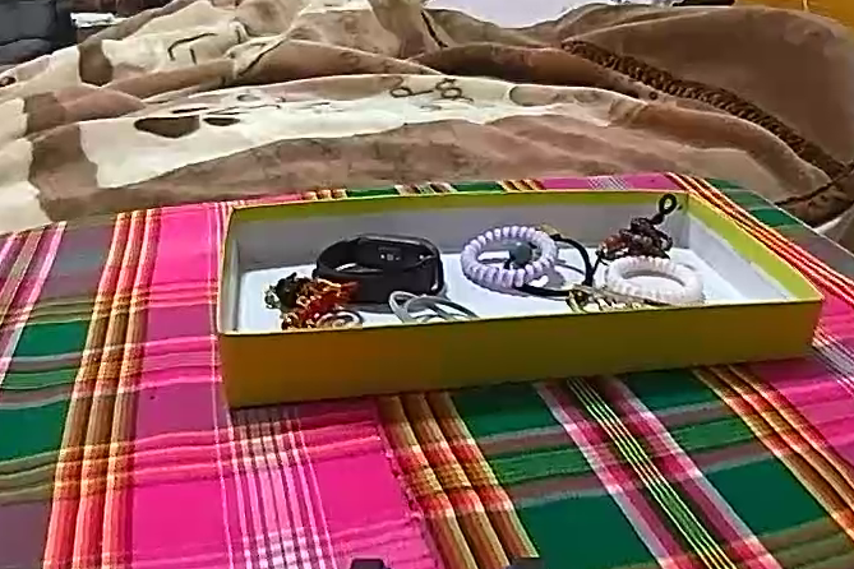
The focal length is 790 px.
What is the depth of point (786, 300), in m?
0.345
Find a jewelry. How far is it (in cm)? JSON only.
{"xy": [645, 277], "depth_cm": 42.7}
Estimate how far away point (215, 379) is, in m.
0.327
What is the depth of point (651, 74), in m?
1.062
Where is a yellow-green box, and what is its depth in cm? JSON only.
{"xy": [758, 311], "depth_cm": 34.3}
